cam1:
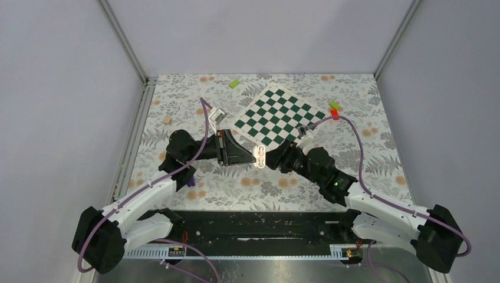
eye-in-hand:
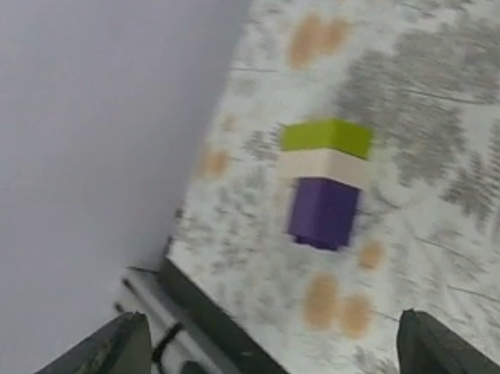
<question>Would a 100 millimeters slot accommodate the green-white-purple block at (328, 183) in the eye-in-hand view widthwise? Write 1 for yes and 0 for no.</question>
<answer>1</answer>
